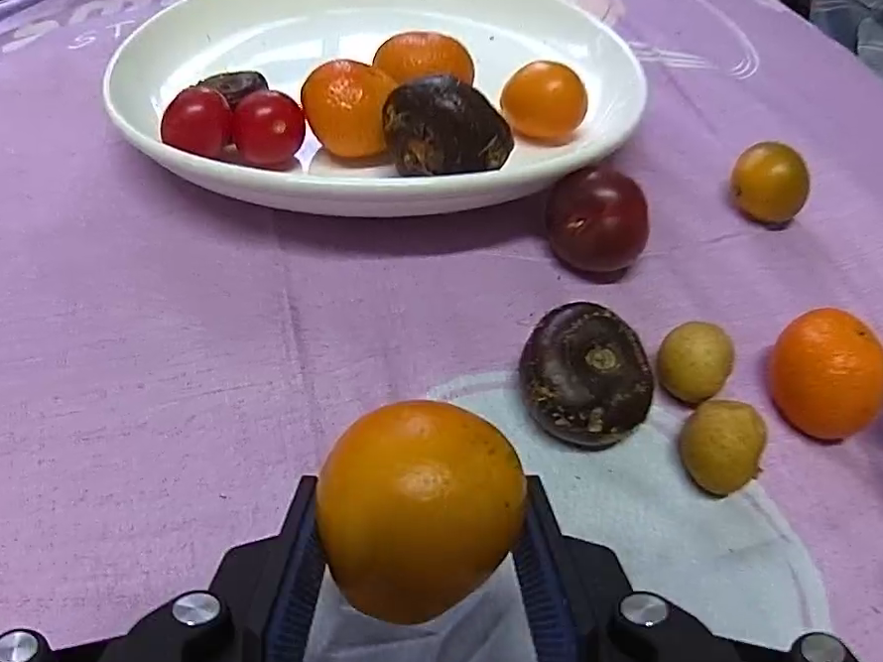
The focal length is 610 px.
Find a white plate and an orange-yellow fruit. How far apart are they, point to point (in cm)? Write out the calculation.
White plate: at (275, 25), depth ≈ 31.7 cm
Orange-yellow fruit: at (424, 486), depth ≈ 9.5 cm
Offset in the image plane ≈ 22.6 cm
Depth offset = 31.7 − 9.5 = 22.2 cm
Total distance = √(offset in the image plane² + depth offset²) = √(22.6² + 22.2²) = 31.7 cm
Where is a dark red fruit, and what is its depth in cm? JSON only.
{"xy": [594, 208], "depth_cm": 20.1}
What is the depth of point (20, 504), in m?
0.149
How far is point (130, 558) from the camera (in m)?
0.145
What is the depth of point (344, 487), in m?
0.098
